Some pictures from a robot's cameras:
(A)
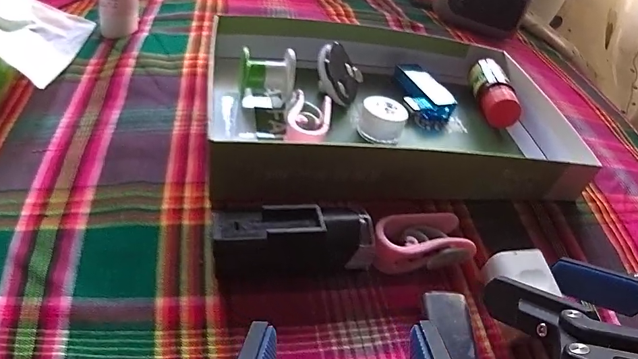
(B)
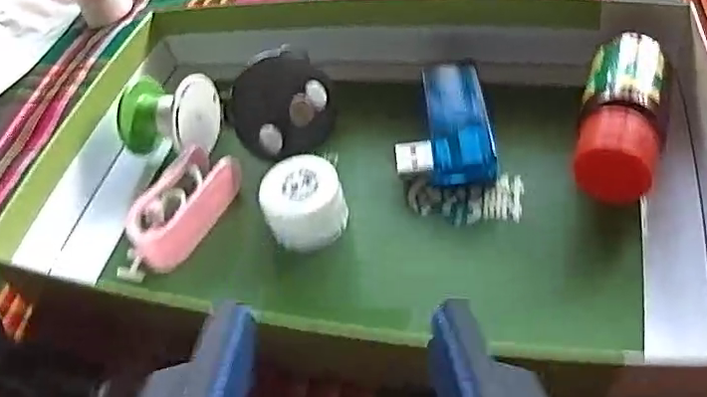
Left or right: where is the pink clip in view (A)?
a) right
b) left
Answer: a
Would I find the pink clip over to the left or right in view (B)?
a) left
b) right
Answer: a
